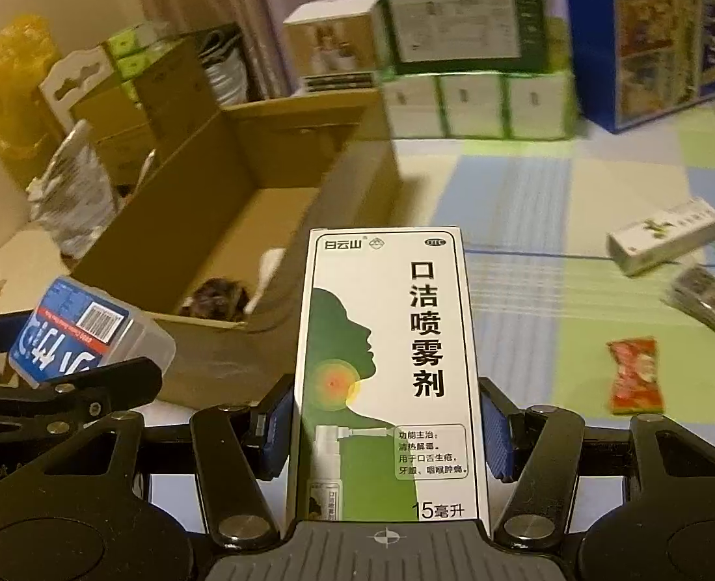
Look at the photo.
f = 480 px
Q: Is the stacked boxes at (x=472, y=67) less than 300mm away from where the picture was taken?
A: nope
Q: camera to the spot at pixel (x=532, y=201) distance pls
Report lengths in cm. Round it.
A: 51cm
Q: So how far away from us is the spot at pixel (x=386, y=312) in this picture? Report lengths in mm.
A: 141mm
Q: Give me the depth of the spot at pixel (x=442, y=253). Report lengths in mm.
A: 152mm
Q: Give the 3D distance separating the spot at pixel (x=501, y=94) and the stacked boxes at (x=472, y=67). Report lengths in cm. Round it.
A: 5cm
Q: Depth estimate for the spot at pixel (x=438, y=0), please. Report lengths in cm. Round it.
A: 50cm
